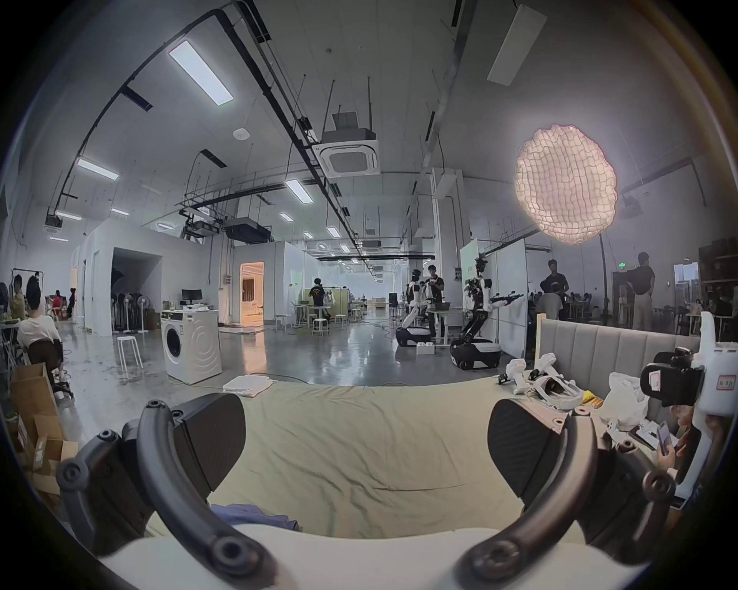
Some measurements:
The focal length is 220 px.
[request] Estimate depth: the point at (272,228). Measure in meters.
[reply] around 7.445 meters
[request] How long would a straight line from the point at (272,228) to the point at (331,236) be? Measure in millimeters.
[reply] around 2274 millimeters
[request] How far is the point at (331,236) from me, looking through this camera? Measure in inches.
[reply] around 305.4 inches
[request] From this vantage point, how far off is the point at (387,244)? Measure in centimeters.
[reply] around 817.1 centimeters
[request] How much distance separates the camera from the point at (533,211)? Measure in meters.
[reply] around 1.249 meters
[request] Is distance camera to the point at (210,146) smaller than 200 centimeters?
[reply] no
